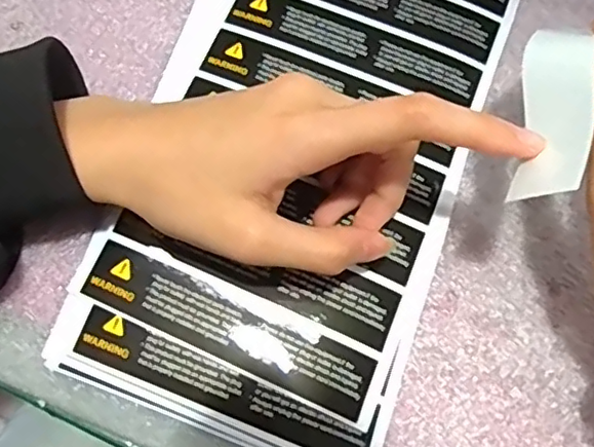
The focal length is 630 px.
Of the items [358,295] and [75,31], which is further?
[75,31]

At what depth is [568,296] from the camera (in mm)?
273

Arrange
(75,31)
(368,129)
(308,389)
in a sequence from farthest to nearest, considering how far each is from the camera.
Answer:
(75,31) > (308,389) > (368,129)

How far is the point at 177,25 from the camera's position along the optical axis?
0.30 metres

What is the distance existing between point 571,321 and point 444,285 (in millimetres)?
51

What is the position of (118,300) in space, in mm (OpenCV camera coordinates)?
(-73, 31, 254)

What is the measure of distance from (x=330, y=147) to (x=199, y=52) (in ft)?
0.36

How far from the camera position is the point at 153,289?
0.829 ft

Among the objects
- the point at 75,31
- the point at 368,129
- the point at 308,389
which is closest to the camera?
the point at 368,129

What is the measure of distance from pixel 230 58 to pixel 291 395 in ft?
0.49

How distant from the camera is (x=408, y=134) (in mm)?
205

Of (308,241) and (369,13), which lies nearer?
(308,241)

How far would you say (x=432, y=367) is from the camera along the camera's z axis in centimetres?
26.0

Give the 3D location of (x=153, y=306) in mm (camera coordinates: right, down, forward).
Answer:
(-58, 33, 252)

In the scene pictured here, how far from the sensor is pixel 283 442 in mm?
247

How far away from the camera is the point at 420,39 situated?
0.30m

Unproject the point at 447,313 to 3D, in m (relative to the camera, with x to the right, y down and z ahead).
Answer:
(0.060, 0.036, 0.266)

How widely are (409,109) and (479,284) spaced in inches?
3.93

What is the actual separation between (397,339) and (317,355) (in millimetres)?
32

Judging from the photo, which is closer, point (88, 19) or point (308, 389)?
point (308, 389)

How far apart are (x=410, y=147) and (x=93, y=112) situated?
4.82 inches

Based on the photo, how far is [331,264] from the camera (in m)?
0.23

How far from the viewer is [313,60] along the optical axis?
288 millimetres
